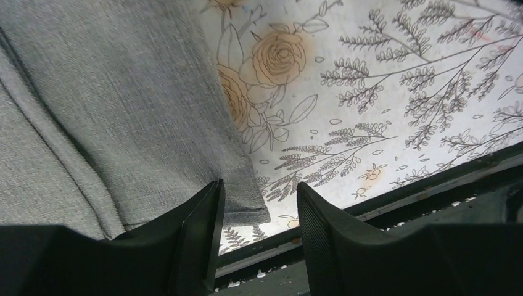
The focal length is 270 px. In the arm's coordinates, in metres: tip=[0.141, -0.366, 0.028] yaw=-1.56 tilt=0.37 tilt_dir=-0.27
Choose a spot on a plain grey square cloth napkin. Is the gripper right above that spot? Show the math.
Plain grey square cloth napkin: pixel (118, 135)
Spot straight below the gripper: (257, 174)
Offset right in the image: about -0.073 m
Offset up in the image: about 0.028 m
Image right, in the arm's axes = (cos(yaw), sin(yaw)) = (cos(-1.56), sin(-1.56)) = (0.011, -1.000)
Image up, in the arm's axes = (-sin(yaw), cos(yaw)) = (1.000, 0.011)
Move = offset right * image right + offset up * image up = -0.073 * (0.011, -1.000) + 0.028 * (1.000, 0.011) = (0.027, 0.073) m
Goal = tip + move = (0.141, -0.366) + (0.027, 0.073) = (0.168, -0.293) m
Distance to move = sqrt(0.027^2 + 0.073^2) = 0.078 m
Lined up (within 0.02 m)? 0.078 >= 0.02, so no
